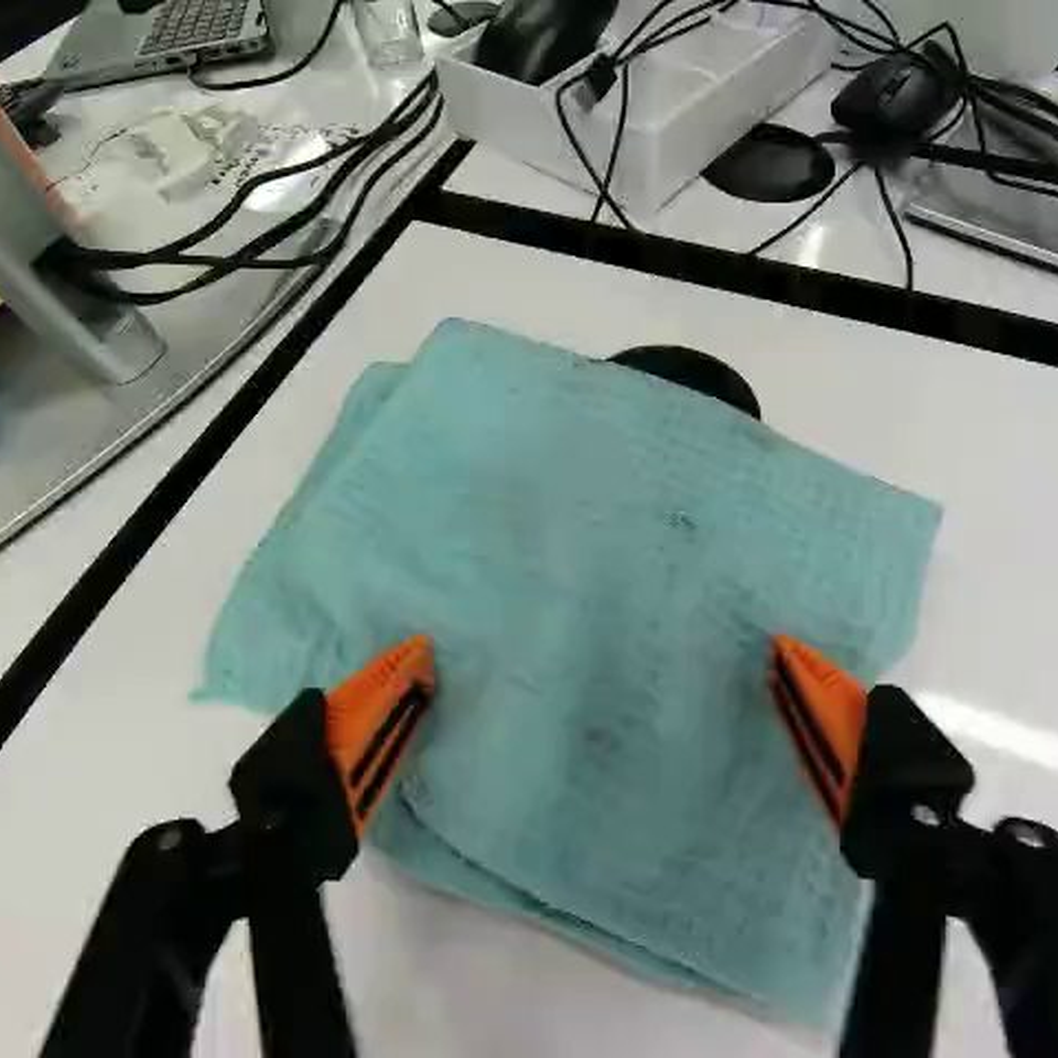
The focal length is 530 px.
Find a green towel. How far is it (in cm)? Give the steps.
Pixel: (596, 549)
Edges: (492, 906), (707, 394)
Size in the image = √((707 - 492)² + (906 - 394)²) = 555 px
True size ≈ 20.1 cm
Distance from the camera = focal length · true size / size in the image = 530 · 20.1 / 555 = 19.2 cm
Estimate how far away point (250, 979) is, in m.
0.156
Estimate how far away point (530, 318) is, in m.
0.282
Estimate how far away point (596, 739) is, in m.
0.172
